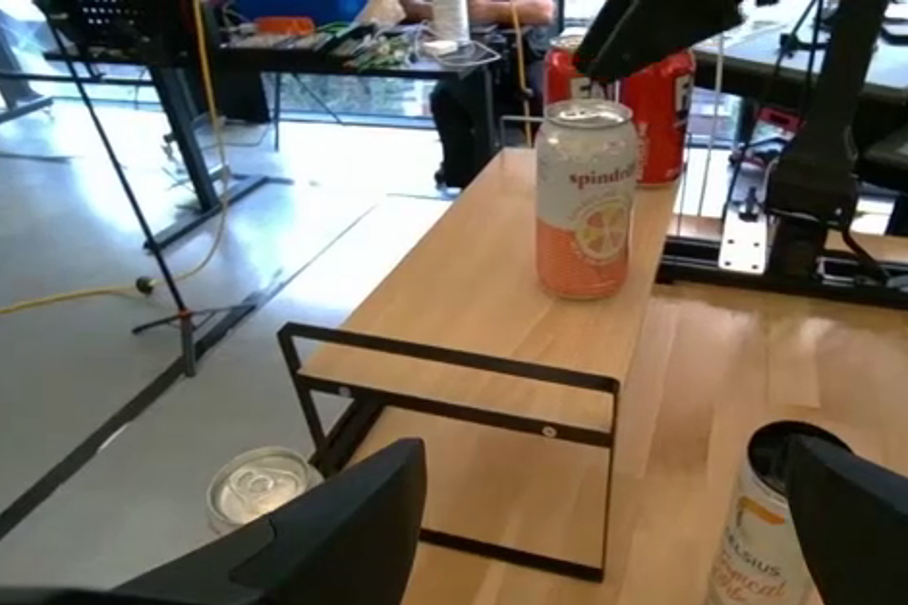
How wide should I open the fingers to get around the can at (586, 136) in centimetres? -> 6.0 centimetres
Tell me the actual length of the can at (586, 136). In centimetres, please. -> 12.7 centimetres
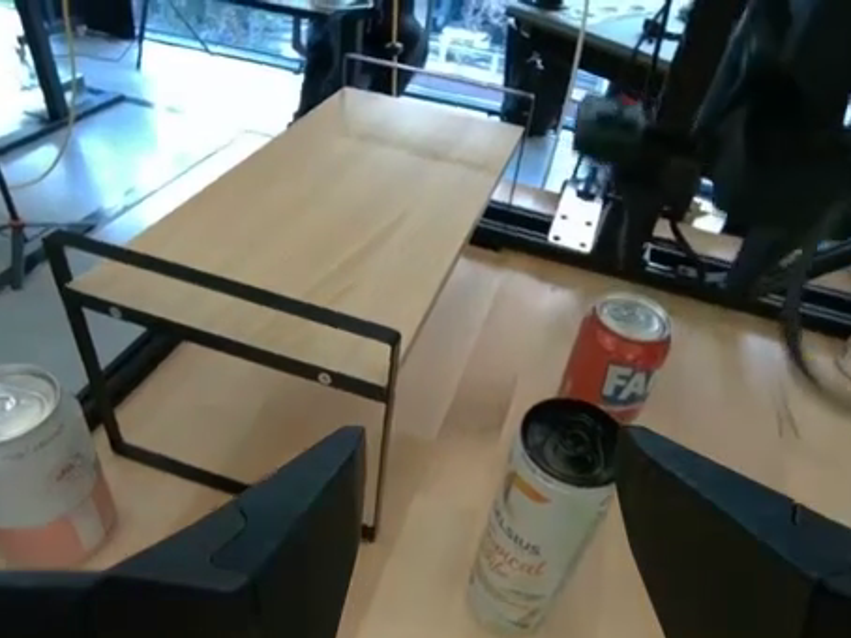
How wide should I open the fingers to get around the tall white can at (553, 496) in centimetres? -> 5.2 centimetres
